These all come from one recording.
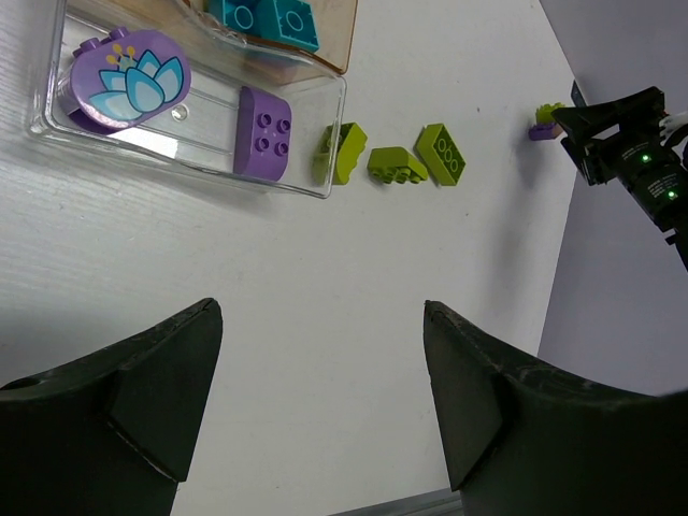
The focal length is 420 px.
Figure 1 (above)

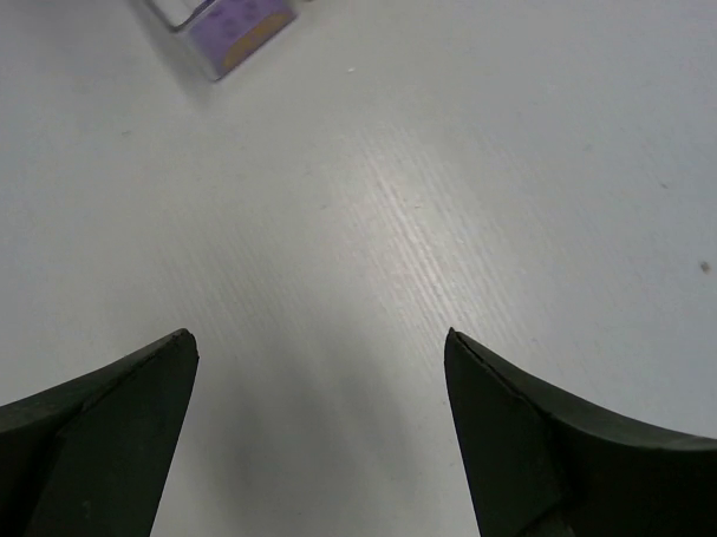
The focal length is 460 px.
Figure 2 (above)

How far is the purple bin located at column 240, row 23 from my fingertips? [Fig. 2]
~8.7 in

